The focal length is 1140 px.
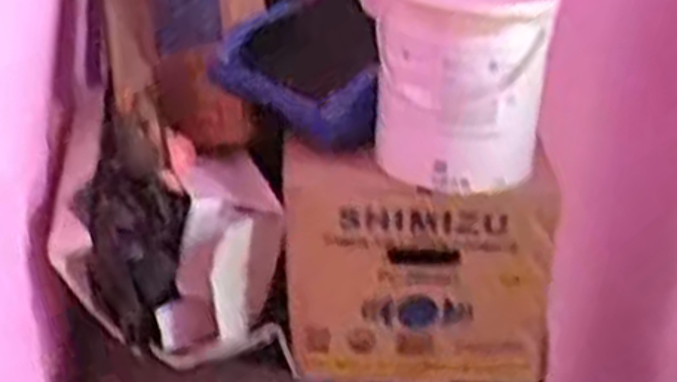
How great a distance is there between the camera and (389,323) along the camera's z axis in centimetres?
129.7

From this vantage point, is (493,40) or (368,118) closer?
(493,40)

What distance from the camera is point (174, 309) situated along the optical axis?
126.5 centimetres

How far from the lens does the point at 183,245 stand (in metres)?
1.265

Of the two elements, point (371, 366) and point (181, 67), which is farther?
point (181, 67)

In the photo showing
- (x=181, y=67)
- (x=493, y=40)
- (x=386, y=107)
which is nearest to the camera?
(x=493, y=40)

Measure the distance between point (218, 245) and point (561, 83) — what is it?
1.132 metres

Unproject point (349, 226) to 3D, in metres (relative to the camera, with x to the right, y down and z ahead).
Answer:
(0.013, 0.040, 1.273)

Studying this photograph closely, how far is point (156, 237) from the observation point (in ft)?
4.144

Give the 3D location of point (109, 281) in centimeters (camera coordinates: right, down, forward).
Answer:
(-24.4, 9.7, 122.0)

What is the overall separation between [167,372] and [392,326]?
258mm

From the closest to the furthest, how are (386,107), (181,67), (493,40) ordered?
(493,40) < (386,107) < (181,67)

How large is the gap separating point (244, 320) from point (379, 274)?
168 millimetres

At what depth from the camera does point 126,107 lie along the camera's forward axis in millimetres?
1331

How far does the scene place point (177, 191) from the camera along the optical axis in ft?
4.216

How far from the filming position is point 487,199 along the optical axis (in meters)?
1.226

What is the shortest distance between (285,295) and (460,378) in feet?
0.740

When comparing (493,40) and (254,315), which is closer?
(493,40)

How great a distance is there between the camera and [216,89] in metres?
1.472

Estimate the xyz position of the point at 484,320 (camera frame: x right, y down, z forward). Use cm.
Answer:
(16.5, 14.6, 127.7)

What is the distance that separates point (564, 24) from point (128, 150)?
0.978 metres

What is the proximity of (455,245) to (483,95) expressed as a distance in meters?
0.168

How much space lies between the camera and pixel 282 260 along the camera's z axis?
1.328 metres
